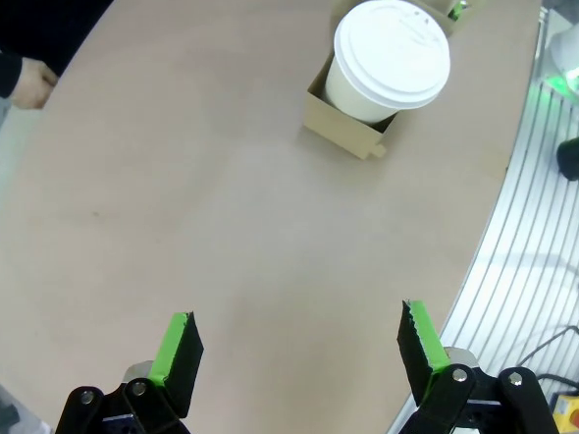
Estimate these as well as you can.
**How much is the distance from point (446, 290) to point (71, 75)? In millimetres, please. Roughly is fine. Say it as you would aloud.**
Five hundred seventy-nine millimetres

**Tell me the distance from the camera to point (71, 75). In millimetres, please. Roughly is fine. Say it as you would aloud.**
Four hundred seventeen millimetres

**Need depth of point (370, 427) from the camera. In millimetres, please. Roughly is fine. Say it as you would aloud.**
Three hundred seventy-three millimetres

**Determine the distance from point (358, 133) to point (118, 44). In millimetres, please. Roughly is fine. Say it as you would aloud.**
Three hundred sixty millimetres

**What's the depth to point (246, 331)? In millimetres, please. Roughly is fine. Say it as you would aloud.**
Three hundred eighty-six millimetres

